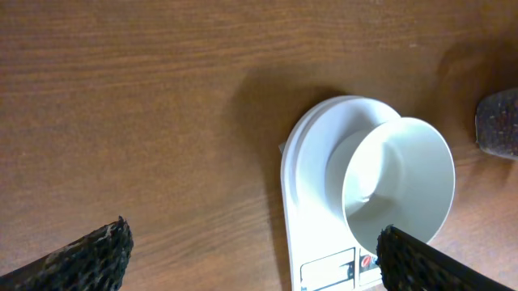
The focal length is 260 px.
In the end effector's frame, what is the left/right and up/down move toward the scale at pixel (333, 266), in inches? right 3.2 in, down 6.6 in
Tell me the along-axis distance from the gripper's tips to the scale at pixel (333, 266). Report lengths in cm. 12.5 cm
